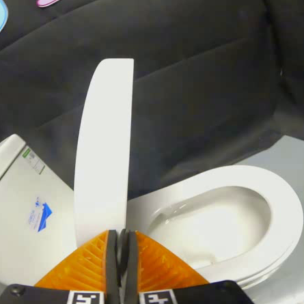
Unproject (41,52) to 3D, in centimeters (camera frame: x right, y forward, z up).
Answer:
(-39.7, 67.9, 42.0)

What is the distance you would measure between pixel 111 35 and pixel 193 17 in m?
0.333

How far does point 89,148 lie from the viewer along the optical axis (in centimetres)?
15.5

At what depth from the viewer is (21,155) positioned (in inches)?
18.04

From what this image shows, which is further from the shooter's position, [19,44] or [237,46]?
[237,46]

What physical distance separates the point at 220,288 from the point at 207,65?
0.904m

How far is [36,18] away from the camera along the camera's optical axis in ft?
1.962

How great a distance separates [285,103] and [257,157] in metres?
0.371

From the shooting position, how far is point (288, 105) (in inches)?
39.27

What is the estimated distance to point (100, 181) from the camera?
5.96 inches

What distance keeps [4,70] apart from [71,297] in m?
0.920

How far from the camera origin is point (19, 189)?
40.3 cm

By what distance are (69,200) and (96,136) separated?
18.31 inches

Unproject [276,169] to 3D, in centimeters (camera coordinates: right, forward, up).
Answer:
(55.9, 89.3, -9.3)

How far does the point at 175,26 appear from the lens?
715 mm

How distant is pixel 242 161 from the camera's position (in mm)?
1050

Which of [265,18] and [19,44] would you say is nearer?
[19,44]

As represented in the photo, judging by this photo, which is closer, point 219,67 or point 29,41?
point 29,41

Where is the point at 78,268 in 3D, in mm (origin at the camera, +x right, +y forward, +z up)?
(-36, 97, -71)

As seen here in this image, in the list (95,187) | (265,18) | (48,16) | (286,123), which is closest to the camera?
(95,187)

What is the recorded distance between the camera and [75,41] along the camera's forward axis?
0.680 meters

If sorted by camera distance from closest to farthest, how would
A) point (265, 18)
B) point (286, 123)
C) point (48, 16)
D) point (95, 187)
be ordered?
point (95, 187), point (48, 16), point (265, 18), point (286, 123)

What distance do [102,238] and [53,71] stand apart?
79.3 cm
